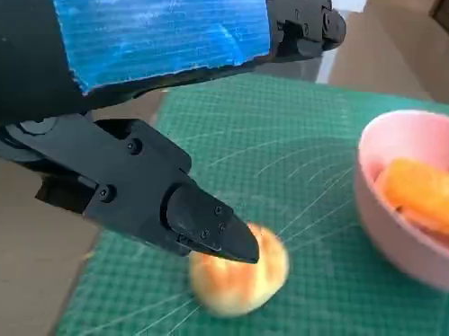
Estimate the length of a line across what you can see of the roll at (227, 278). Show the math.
Physical size ≈ 7.6 cm
Opposite edges: (196, 295), (285, 249)
Apparent size = √((285 − 196)² + (295 − 249)²) = 100 px
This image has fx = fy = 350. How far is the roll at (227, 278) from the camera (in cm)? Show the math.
Distance = focal length × physical size / apparent size = 350 × 7.6 / 100 = 26.6 cm
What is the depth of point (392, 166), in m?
0.372
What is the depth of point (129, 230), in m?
0.083
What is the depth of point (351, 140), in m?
0.488
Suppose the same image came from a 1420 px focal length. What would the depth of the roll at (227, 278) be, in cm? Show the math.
Distance = focal length × physical size / apparent size = 1420 × 7.6 / 100 = 107.9 cm
